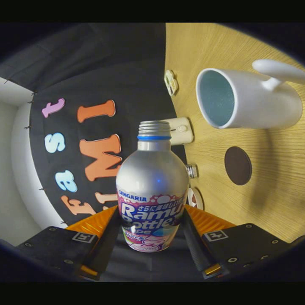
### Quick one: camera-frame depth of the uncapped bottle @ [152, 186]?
Maybe 99 millimetres.

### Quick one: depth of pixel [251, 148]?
Maybe 237 millimetres.

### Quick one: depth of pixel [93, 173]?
Maybe 910 millimetres.

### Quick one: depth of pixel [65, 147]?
Maybe 880 millimetres.

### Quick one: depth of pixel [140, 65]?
Maybe 774 millimetres.

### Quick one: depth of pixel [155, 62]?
Maybe 774 millimetres.

